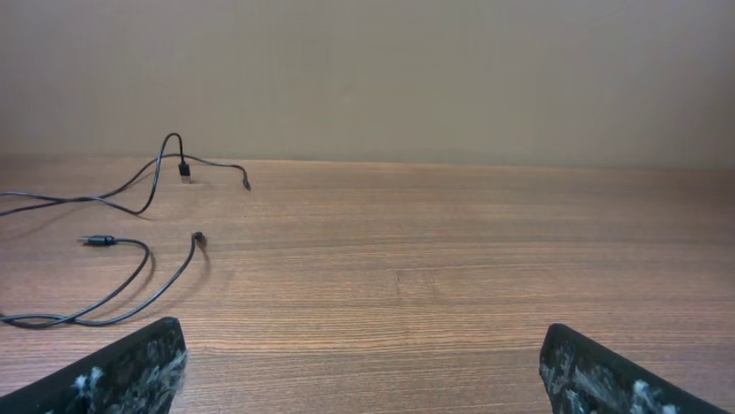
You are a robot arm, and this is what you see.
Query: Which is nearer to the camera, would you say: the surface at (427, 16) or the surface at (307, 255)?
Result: the surface at (307, 255)
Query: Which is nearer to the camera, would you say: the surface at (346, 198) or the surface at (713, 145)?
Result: the surface at (346, 198)
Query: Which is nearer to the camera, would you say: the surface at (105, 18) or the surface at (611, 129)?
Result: the surface at (105, 18)
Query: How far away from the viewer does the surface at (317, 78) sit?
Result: 56.9 cm
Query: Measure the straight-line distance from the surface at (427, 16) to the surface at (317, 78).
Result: 18.5 cm
